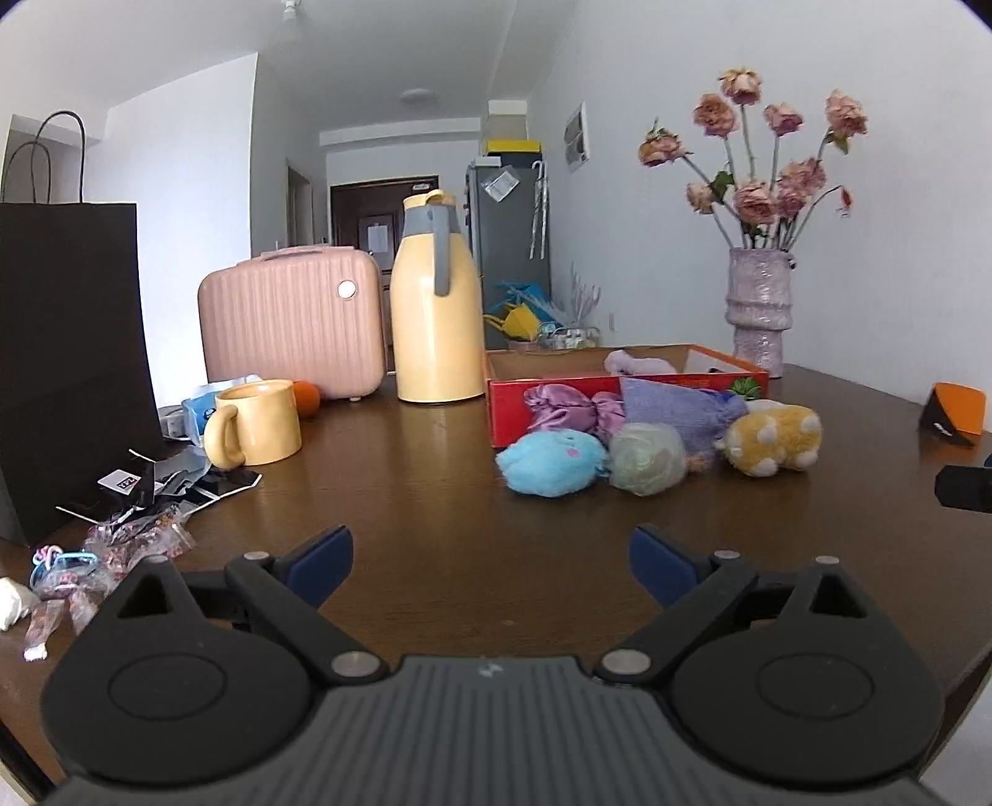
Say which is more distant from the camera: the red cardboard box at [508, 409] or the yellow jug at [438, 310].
The yellow jug lies farther out.
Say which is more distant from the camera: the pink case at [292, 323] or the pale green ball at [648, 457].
The pink case lies farther out.
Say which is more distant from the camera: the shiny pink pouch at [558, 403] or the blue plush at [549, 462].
The shiny pink pouch lies farther out.
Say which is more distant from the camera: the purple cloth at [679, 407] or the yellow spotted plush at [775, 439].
The purple cloth lies farther out.
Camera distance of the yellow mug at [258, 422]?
I'd say 0.437 metres.
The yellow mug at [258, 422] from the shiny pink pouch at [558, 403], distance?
Estimated: 0.304 metres.
